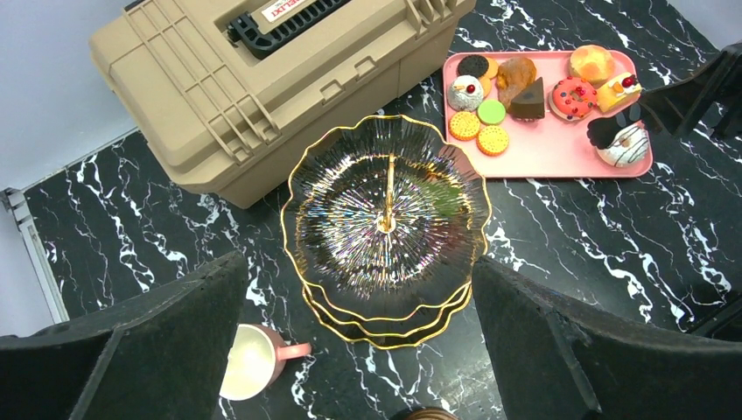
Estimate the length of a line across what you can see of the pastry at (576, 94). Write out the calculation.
Physical size ≈ 6.8 cm
Endpoints: (555, 114), (589, 83)
Apparent size = sqrt((589 - 555)^2 + (114 - 83)^2) = 46 px
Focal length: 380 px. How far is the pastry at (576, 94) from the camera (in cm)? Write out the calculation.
Depth = focal length * physical size / apparent size = 380 * 6.8 / 46 = 56.2 cm
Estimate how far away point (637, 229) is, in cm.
54.9
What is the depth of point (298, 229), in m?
0.311
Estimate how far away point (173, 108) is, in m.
0.392
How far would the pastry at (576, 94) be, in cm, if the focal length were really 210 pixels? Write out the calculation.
Depth = focal length * physical size / apparent size = 210 * 6.8 / 46 = 31.0 cm
